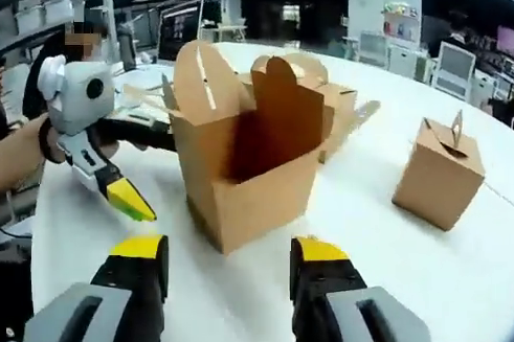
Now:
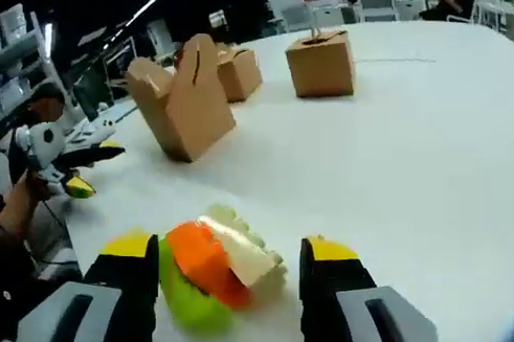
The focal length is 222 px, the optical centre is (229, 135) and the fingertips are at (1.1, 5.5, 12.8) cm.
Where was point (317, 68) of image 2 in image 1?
[438, 184]
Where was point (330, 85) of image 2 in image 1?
[436, 210]
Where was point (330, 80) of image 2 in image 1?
[441, 204]
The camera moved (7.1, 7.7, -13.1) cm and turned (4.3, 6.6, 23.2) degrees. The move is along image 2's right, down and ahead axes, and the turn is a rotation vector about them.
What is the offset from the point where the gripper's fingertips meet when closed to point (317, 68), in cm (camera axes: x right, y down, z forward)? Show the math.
Match in image 1: (438, 184)
Lens distortion: too large to triangulate
Depth ~ 29.8 cm
Right of the camera ~ 13.1 cm
Down from the camera ~ -9.8 cm
From the fingertips = (right, down, depth) - fingertips = (13.1, -9.8, 29.8) - (1.1, 5.5, 12.8) = (12.0, -15.3, 17.0) cm
Between the fingers? no
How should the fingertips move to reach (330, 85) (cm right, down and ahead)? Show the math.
Match in image 1: (436, 210)
Lens distortion: too large to triangulate
Depth ~ 30.2 cm
Right of the camera ~ 15.2 cm
Down from the camera ~ -7.5 cm
From the fingertips = (right, down, depth) - fingertips = (15.2, -7.5, 30.2) - (1.1, 5.5, 12.8) = (14.1, -13.0, 17.4) cm
Between the fingers? no
